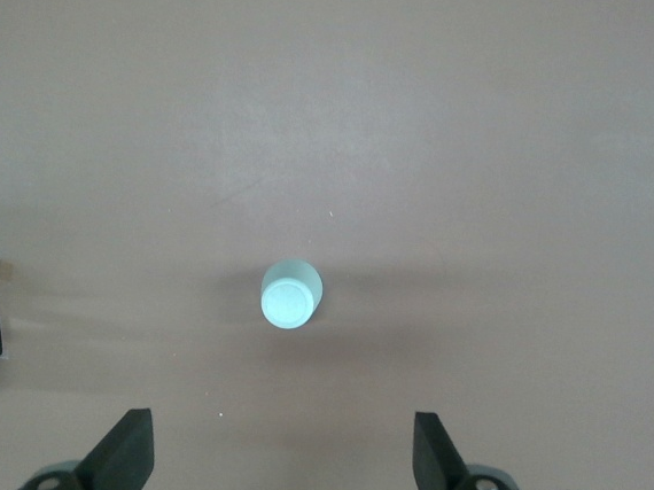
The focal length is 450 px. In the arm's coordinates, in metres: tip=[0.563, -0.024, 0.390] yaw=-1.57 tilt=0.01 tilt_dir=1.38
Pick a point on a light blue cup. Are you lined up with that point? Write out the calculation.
Light blue cup: at (293, 282)
Going straight down, the gripper lands at: (308, 281)
Offset right in the image: about -0.016 m
Offset up in the image: about 0.001 m
Image right, in the arm's axes = (cos(yaw), sin(yaw)) = (cos(-1.57), sin(-1.57)) = (0.001, -1.000)
Image up, in the arm's axes = (-sin(yaw), cos(yaw)) = (1.000, 0.001)
Move = offset right * image right + offset up * image up = -0.016 * (0.001, -1.000) + 0.001 * (1.000, 0.001) = (0.001, 0.016) m
Target = tip + move = (0.563, -0.024) + (0.001, 0.016) = (0.564, -0.008) m
Distance to move = sqrt(0.001^2 + 0.016^2) = 0.016 m
Lined up (within 0.02 m)? 0.016 < 0.02, so yes
